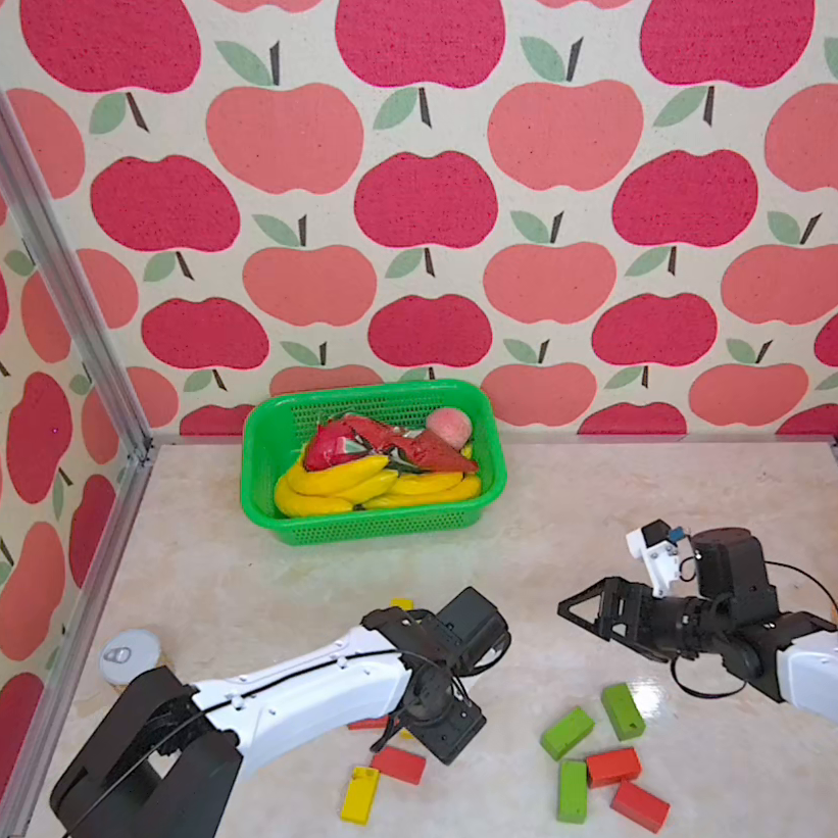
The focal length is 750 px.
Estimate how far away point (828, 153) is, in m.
0.924
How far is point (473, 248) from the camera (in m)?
1.026
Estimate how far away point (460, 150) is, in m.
0.923
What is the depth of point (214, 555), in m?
1.096
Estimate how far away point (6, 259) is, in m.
0.917
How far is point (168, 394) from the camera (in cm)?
120.7
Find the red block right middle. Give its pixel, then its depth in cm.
(622, 763), 87.9 cm
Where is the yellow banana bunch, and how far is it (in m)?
(333, 489), 1.073 m
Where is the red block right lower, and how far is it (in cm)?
(636, 805), 84.6 cm
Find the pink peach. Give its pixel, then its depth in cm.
(454, 425), 116.0 cm
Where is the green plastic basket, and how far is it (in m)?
(276, 425), 1.152 m
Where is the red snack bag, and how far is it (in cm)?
(344, 439), 110.9 cm
